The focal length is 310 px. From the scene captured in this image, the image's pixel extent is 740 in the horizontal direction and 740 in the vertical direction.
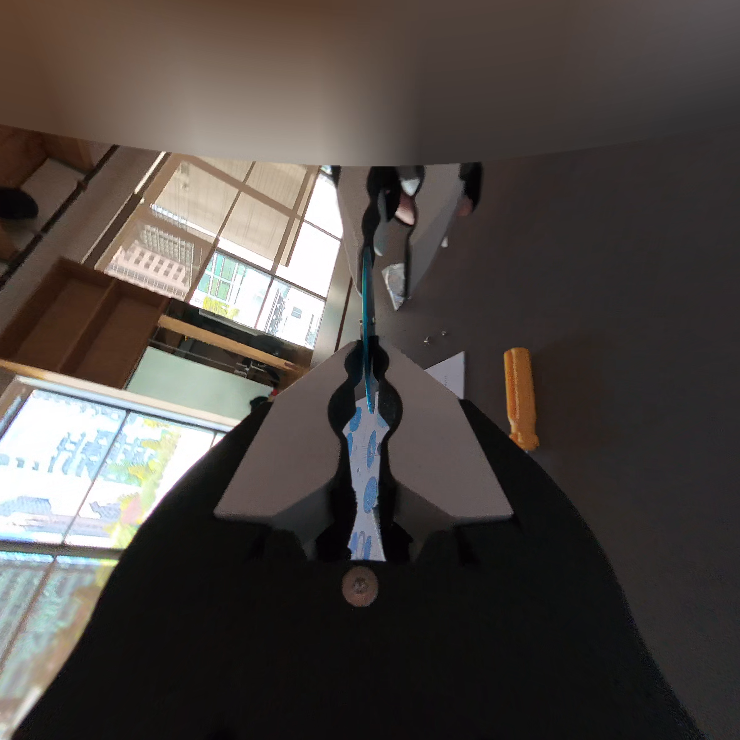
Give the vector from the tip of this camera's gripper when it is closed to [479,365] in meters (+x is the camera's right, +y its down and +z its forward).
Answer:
(0.091, 0.011, 0.103)

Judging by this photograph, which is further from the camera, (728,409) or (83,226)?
(83,226)

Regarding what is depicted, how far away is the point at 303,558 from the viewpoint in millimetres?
57

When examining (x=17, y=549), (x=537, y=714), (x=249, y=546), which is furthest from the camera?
(x=17, y=549)

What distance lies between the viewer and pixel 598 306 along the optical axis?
7.32 inches

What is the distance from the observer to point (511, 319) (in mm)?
243

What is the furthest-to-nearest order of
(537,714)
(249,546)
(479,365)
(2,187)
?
(2,187) > (479,365) > (249,546) > (537,714)

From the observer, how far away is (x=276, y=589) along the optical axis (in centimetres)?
5.0

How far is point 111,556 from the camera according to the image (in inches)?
102.24

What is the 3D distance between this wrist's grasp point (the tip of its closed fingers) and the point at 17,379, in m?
3.613

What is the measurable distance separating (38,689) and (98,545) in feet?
2.984

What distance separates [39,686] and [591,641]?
155.35 inches

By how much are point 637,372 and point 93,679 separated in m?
0.212

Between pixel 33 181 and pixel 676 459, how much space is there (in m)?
4.607

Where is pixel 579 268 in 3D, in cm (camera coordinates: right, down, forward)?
(13.9, -6.7, 20.5)

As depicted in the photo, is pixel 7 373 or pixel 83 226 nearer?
pixel 7 373

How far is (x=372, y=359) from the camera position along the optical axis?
0.129 m

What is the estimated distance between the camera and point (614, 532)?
0.144 metres

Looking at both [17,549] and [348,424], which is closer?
[348,424]

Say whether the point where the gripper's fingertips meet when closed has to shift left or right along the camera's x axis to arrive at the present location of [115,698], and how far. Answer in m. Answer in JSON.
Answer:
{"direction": "left", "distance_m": 0.032}

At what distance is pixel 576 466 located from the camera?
16.8 cm

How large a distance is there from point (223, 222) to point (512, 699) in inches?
184.85

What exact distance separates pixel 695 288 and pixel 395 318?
0.989 ft

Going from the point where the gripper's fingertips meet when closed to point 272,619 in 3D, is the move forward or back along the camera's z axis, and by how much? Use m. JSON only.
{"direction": "back", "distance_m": 0.106}

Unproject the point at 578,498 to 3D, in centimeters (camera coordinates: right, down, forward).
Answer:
(10.8, 6.7, 16.1)

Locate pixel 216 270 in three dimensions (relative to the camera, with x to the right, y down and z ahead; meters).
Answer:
(-1.907, -1.234, 3.845)

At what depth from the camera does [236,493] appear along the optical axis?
69 mm
